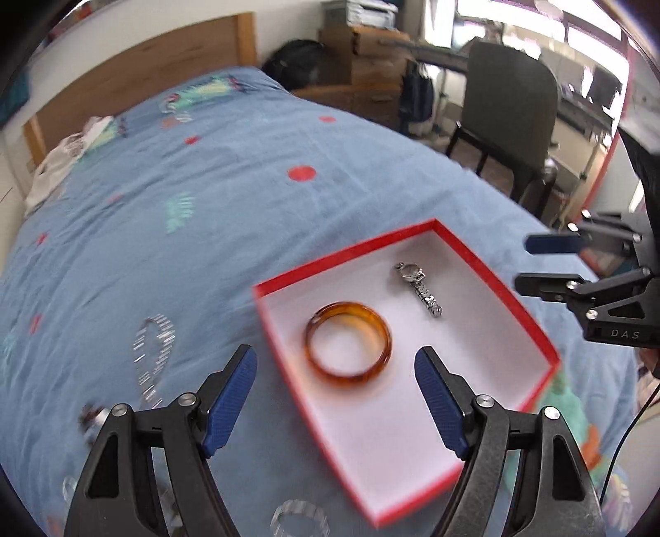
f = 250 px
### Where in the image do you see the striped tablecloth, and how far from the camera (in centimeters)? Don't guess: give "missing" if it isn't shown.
missing

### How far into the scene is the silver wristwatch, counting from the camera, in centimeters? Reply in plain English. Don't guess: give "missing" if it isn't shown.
I'd say 24.9 cm.

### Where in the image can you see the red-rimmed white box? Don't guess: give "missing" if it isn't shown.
<532, 331>

